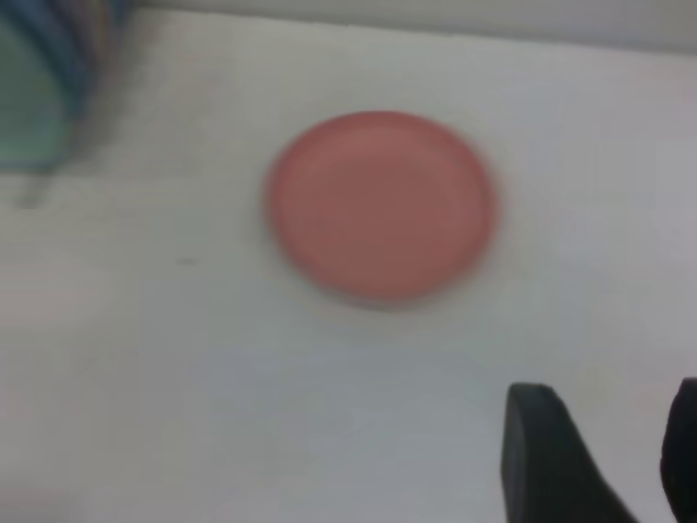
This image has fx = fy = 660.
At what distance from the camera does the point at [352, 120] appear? 0.630m.
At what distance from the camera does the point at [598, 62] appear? 0.672m.
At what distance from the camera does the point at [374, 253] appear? 0.554m.
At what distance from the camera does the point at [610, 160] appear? 0.600m.
